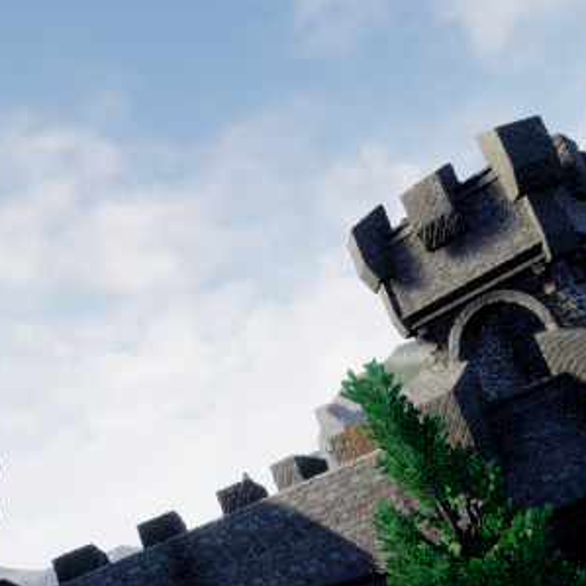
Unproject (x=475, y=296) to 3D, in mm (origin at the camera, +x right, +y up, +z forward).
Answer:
(5158, -123, 16856)

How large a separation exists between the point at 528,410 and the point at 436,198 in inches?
272

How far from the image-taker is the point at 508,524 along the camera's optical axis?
761cm

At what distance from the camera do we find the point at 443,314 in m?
17.6

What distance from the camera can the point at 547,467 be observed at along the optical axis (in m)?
12.2

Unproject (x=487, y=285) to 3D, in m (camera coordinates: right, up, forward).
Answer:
(5.41, 0.20, 16.59)

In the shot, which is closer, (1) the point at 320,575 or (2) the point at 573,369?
(2) the point at 573,369

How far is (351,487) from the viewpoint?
14.5 meters

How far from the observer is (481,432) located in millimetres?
11943

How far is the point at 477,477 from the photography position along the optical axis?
862 cm

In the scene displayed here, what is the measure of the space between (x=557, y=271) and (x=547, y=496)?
6263 mm

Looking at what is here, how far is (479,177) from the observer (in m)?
16.7

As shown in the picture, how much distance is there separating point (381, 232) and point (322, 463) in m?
8.77

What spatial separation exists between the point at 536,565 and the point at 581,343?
257 inches

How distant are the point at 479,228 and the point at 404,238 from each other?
7.82 feet

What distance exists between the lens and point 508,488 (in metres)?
12.1

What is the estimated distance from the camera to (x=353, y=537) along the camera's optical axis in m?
14.5

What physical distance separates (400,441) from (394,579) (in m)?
1.86

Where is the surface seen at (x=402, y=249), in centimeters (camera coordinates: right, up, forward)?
(337, 124, 1837)
